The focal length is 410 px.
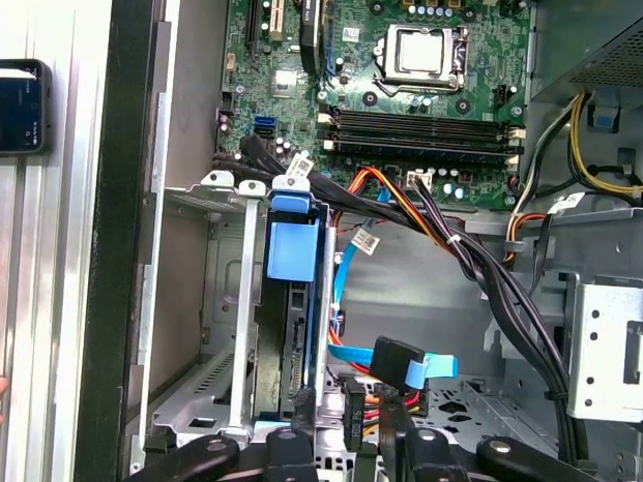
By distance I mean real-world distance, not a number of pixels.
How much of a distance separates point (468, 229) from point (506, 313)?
4.87 inches

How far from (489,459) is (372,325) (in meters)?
0.25

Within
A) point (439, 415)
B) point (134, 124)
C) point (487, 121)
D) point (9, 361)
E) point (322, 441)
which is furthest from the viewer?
point (9, 361)

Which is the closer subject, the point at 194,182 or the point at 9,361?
the point at 194,182

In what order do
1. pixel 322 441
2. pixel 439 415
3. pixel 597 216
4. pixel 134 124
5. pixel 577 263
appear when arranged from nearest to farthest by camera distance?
pixel 134 124
pixel 322 441
pixel 597 216
pixel 577 263
pixel 439 415

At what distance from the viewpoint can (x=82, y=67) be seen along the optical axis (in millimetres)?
353

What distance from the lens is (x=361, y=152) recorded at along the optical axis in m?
0.32

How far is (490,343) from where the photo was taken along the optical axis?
0.28 meters

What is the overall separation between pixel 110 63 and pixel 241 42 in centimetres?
18.3

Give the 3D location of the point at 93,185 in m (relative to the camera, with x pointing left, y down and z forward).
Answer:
(0.196, -0.048, 0.351)

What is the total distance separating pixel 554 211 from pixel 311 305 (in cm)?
18.2

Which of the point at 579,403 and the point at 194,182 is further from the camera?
the point at 194,182

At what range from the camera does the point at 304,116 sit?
13.08 inches

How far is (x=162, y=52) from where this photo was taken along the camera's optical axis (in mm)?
181

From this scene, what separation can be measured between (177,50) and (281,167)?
9.0 centimetres

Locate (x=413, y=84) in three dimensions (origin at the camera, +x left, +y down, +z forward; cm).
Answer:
(-7.5, -12.7, 33.1)

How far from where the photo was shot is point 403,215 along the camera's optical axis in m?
0.28

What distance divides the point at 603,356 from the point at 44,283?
15.89 inches

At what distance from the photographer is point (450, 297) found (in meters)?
0.35

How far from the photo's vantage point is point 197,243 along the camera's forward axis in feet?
1.02

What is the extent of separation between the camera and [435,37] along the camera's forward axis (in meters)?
0.33

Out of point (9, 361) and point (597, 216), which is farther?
point (9, 361)

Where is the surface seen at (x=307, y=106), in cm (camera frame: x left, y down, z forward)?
(1.2, -10.9, 33.2)
